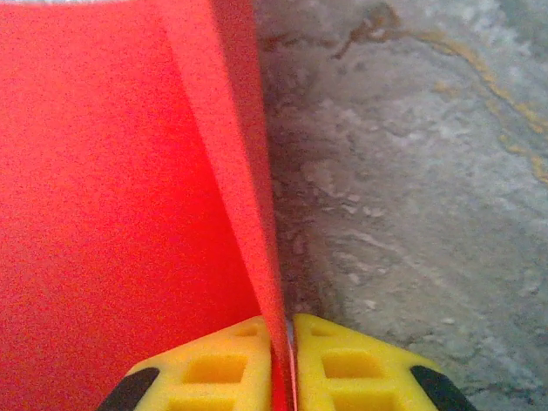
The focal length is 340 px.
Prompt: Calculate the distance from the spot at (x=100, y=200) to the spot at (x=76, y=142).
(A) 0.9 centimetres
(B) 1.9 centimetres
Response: (B)

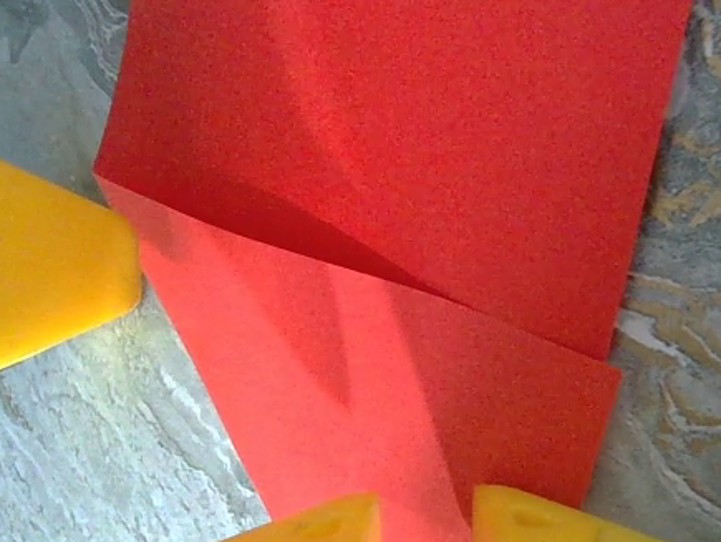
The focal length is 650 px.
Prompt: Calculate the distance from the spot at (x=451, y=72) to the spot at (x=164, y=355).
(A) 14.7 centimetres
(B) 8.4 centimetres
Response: (B)

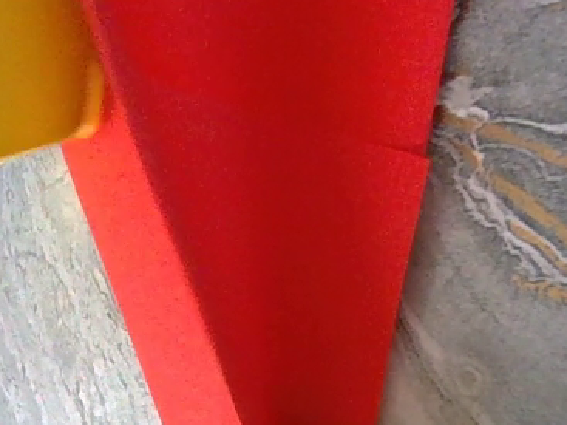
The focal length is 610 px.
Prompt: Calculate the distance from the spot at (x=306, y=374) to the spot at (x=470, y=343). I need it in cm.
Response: 2.3 centimetres

